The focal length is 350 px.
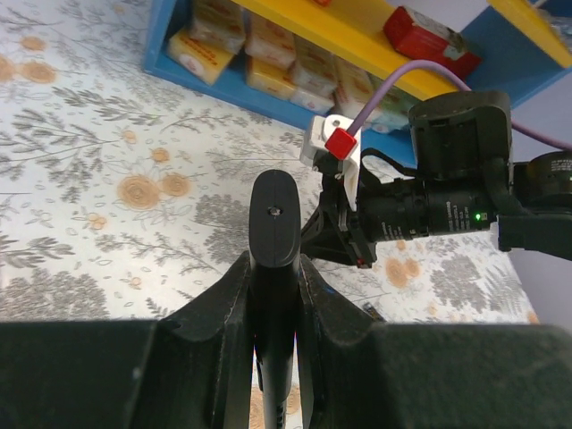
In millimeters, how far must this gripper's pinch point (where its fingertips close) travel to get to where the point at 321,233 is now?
216

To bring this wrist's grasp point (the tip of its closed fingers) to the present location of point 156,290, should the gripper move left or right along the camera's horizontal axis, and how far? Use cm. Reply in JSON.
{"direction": "left", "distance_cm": 11.1}

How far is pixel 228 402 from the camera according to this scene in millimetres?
65

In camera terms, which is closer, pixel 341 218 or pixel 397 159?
pixel 341 218

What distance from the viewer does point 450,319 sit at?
530mm

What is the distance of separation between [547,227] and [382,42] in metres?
0.351

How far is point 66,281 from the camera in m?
0.287

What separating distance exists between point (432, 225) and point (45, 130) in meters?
0.370

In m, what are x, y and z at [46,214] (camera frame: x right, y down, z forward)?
(-0.201, -0.002, 0.301)

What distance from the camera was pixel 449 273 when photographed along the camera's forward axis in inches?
22.83

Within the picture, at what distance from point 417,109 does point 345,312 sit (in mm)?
238

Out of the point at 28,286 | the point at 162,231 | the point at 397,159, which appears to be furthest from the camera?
the point at 397,159

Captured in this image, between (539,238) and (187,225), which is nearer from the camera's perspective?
(539,238)

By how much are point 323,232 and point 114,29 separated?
14.25 inches

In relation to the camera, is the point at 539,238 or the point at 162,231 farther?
the point at 162,231

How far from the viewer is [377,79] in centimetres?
59.8

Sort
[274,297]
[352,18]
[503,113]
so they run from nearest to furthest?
1. [274,297]
2. [503,113]
3. [352,18]

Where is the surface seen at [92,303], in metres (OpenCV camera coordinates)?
(-0.156, 0.071, 0.290)

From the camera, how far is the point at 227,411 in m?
0.068

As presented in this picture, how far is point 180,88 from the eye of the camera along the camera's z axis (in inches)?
17.59

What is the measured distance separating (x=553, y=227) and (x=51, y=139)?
1.409 feet

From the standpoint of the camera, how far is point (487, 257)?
2.204 feet

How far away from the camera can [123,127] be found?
1.241 feet

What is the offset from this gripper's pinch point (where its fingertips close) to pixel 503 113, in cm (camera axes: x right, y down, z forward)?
(15.8, -9.1, 9.3)

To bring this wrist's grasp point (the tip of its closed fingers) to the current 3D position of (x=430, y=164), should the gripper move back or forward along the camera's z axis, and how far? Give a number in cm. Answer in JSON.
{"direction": "forward", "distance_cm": 13.4}

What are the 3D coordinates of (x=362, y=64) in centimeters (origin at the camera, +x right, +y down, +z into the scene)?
(10.6, -19.4, 44.3)
